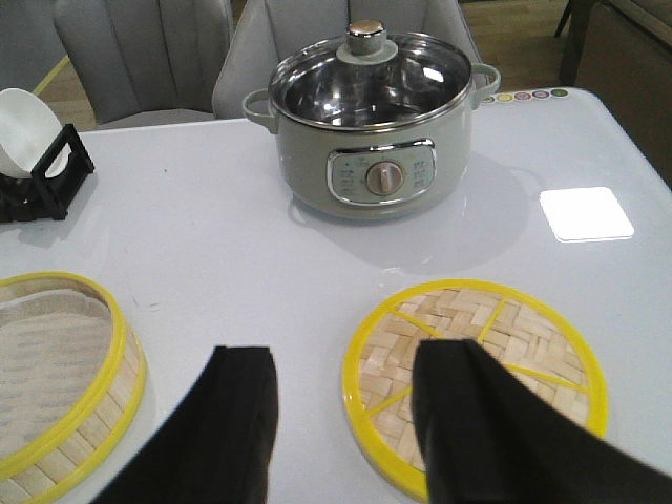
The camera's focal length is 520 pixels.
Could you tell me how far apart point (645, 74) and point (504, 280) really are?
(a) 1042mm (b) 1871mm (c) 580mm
(a)
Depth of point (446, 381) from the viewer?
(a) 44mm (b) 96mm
(b)
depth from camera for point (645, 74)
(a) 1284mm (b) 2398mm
(a)
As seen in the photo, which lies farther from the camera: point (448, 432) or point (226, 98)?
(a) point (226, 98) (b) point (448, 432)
(a)
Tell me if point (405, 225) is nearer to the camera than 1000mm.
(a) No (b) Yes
(b)
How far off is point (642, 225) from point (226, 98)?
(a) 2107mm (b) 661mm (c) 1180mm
(b)
